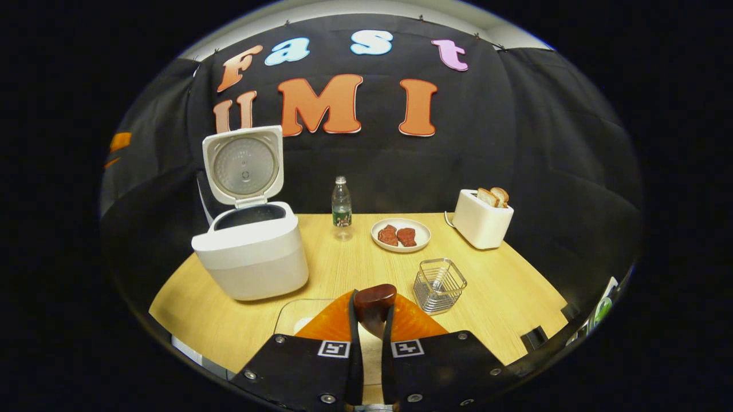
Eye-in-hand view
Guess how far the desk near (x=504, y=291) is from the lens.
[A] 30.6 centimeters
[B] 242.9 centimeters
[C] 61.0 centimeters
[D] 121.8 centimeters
A
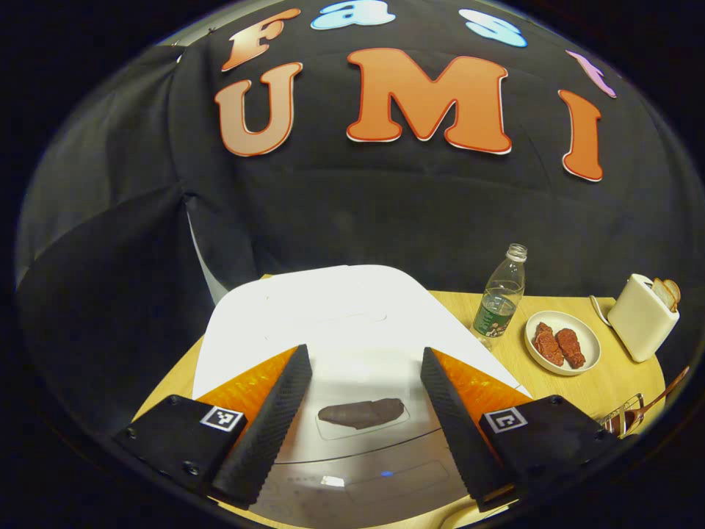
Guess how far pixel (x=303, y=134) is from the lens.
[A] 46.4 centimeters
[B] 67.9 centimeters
A
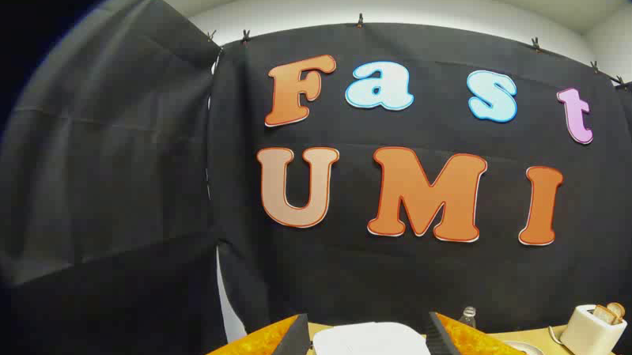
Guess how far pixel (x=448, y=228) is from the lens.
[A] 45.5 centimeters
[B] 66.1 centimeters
B
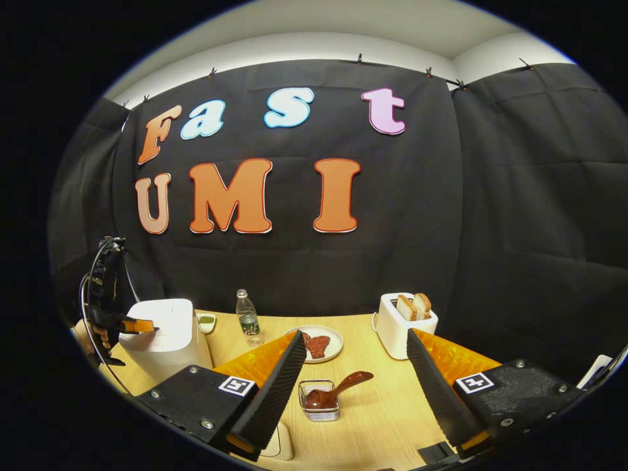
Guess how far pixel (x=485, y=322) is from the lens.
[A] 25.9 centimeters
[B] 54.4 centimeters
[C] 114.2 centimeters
B
